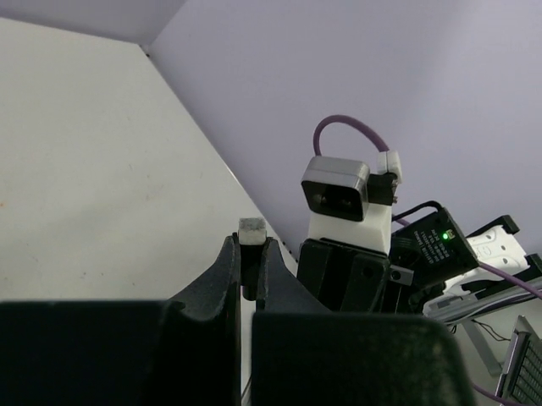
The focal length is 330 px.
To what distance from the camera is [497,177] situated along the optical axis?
0.715 metres

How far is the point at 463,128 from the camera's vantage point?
705 mm

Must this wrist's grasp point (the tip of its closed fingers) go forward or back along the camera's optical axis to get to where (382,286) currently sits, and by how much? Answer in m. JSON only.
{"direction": "forward", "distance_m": 0.060}

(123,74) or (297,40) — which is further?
(297,40)

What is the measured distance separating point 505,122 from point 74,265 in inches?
32.11

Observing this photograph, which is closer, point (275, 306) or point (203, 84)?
point (275, 306)

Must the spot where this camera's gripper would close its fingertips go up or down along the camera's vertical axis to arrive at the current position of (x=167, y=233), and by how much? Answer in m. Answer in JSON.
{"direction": "down", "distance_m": 0.031}

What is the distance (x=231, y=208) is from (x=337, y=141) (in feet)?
0.983

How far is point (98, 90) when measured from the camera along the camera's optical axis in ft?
1.998

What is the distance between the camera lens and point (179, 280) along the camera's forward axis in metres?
0.529

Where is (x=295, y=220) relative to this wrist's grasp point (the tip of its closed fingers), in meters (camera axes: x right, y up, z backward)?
(0.076, -0.023, -0.746)

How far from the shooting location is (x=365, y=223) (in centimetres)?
23.3

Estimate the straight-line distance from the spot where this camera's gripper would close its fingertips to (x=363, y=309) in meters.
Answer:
0.100

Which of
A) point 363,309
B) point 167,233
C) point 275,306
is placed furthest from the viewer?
point 167,233

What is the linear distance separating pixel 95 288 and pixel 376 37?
27.92 inches

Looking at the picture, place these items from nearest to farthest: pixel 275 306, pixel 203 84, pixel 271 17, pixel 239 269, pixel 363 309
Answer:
pixel 275 306 < pixel 239 269 < pixel 363 309 < pixel 271 17 < pixel 203 84

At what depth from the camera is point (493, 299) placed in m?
0.701

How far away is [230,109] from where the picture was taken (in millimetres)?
857

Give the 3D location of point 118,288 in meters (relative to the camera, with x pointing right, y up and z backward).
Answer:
(-0.202, -0.110, -0.438)

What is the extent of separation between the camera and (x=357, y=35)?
0.716m

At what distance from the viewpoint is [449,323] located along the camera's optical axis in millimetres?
773

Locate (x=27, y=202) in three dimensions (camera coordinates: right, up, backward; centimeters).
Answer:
(-29.7, 0.3, -40.1)

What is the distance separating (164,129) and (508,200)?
767 mm

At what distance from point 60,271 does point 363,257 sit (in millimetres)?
359

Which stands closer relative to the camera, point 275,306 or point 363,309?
point 275,306

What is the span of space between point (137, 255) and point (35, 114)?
252mm

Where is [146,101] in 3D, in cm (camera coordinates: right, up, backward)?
(-26.5, 22.3, -71.2)
